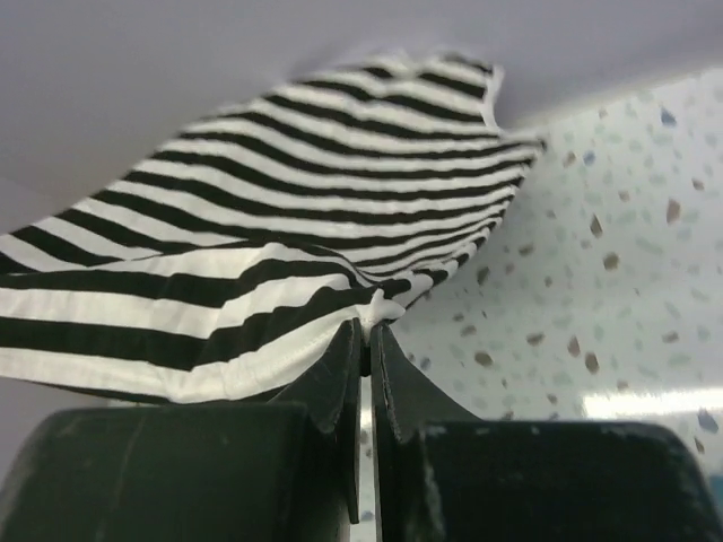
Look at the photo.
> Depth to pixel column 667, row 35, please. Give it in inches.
about 19.3in
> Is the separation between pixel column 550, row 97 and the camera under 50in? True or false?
true
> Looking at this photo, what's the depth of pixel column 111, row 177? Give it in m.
about 0.749m
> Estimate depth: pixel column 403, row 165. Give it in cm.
about 52.7cm
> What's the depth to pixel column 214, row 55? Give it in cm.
about 51.3cm
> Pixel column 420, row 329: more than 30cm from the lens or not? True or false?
true
